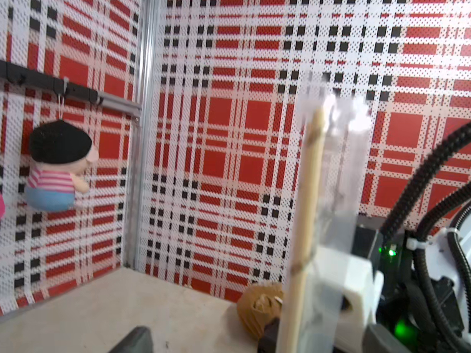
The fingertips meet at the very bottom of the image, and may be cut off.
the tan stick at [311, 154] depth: 7.5 centimetres.
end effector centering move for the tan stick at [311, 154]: Right 1.6 centimetres, up 6.3 centimetres.
